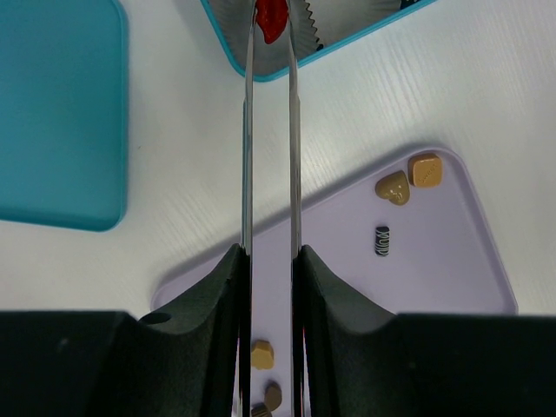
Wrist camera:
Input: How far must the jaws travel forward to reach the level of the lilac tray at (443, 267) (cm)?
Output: 8.0cm
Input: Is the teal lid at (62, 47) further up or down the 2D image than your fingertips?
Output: up
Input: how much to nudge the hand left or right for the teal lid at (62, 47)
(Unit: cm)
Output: left by 15.4cm
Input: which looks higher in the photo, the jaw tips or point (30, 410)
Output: the jaw tips
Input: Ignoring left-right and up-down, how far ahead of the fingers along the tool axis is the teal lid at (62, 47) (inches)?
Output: 6.7in
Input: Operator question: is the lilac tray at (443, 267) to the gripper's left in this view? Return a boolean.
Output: false
